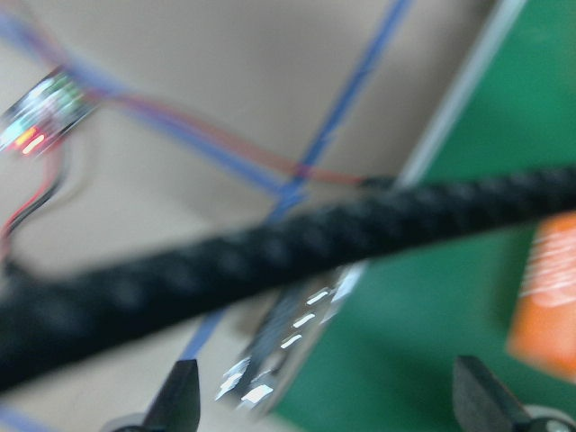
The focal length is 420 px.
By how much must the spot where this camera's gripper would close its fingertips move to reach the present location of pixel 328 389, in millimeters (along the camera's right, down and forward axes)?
(8, 36, 66)

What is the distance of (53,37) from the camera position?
27.8 centimetres

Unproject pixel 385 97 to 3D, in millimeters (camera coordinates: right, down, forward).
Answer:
(65, -82, 285)

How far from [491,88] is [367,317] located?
0.443 ft

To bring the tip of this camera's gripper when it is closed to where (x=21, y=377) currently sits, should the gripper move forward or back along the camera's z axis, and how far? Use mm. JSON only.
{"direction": "back", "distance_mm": 19}

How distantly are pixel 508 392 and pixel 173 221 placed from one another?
0.740 feet

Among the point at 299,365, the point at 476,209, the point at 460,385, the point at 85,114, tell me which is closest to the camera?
the point at 460,385

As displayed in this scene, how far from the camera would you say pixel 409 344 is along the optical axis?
226 mm

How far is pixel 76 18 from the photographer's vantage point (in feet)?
0.913

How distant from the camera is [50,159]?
282 millimetres

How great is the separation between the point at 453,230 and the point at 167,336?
0.202 metres

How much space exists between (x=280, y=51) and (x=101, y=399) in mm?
271

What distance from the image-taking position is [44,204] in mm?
284

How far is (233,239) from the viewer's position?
0.580 feet

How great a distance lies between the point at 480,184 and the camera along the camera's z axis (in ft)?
0.678

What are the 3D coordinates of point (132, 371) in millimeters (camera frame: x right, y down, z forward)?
(-110, 107, 291)

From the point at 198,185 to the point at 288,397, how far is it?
0.482ft

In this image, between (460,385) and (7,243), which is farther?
(7,243)

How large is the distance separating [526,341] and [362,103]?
0.176 metres

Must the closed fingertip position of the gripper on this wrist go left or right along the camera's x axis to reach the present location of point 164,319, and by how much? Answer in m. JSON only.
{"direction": "left", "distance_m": 0.061}

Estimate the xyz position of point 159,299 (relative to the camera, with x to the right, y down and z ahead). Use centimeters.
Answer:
(-4.9, 3.1, 15.8)

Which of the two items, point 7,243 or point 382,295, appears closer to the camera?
point 382,295

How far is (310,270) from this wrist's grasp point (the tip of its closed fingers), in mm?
40

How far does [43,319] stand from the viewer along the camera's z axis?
0.143 metres

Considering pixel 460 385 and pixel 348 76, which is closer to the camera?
pixel 460 385

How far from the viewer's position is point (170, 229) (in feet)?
0.941

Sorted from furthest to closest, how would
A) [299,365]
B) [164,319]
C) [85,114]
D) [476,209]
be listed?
[85,114] > [299,365] > [476,209] > [164,319]
